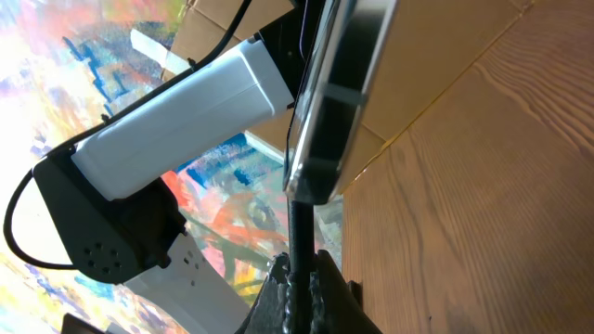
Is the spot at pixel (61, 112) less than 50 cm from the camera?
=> No
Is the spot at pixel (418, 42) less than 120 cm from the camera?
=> Yes
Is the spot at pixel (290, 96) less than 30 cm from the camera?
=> Yes
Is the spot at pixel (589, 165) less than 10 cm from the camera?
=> No
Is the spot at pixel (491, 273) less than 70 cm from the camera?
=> Yes
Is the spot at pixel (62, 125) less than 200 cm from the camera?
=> Yes
